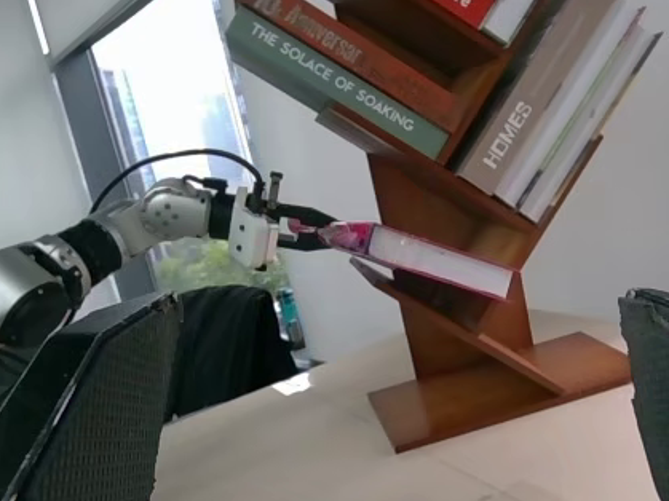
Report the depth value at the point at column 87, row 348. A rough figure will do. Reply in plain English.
0.07 meters from the camera.
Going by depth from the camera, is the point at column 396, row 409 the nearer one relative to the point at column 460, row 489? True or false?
false
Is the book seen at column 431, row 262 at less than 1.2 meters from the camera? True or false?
true
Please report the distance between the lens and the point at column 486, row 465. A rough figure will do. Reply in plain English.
It's about 0.51 meters away.
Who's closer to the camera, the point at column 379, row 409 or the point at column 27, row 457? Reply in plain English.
The point at column 27, row 457, by the look of it.
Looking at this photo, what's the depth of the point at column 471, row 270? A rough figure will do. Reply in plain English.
About 0.60 meters.
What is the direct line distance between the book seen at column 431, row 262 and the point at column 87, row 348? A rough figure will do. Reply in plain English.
The distance is about 0.53 meters.
